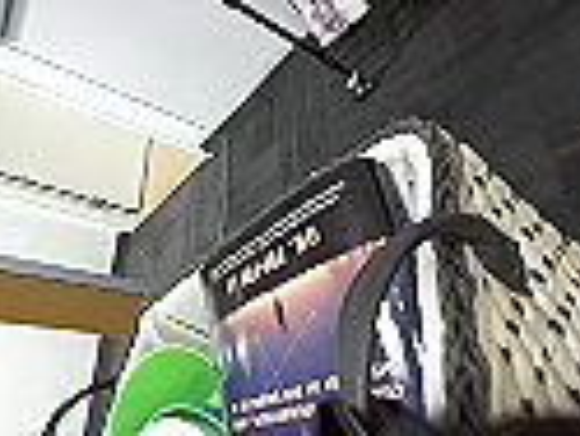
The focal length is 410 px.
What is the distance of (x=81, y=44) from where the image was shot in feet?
5.601

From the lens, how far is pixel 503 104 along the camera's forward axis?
3.366 ft

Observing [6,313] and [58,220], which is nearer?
[6,313]

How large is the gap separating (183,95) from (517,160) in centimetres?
155.3

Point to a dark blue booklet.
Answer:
(303, 313)

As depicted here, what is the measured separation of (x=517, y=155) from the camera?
38.00 inches

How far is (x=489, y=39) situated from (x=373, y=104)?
15.99 inches

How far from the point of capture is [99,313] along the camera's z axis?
1525 millimetres

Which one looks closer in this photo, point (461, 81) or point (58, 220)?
point (461, 81)

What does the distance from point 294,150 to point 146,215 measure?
1916 mm

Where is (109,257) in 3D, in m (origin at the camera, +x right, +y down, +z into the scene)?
(-1.421, 0.310, 3.160)

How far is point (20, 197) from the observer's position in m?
2.796

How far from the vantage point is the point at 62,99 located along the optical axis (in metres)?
1.942

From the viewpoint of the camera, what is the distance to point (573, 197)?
84.6 centimetres

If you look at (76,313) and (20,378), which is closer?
(76,313)

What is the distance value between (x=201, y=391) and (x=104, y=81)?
73.40 inches

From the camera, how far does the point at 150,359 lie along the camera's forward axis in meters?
0.394

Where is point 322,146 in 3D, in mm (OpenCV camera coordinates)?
(127, -281, 1588)
